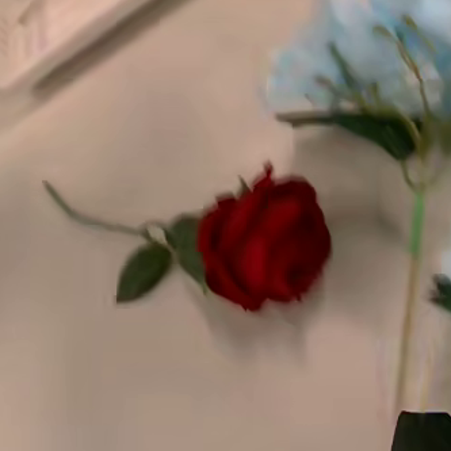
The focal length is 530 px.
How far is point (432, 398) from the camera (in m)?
0.264
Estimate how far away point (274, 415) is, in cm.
30.2
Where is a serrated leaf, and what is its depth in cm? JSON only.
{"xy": [141, 271], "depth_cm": 40.6}
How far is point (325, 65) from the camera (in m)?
0.283
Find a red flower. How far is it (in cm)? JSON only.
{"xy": [270, 239], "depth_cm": 29.5}
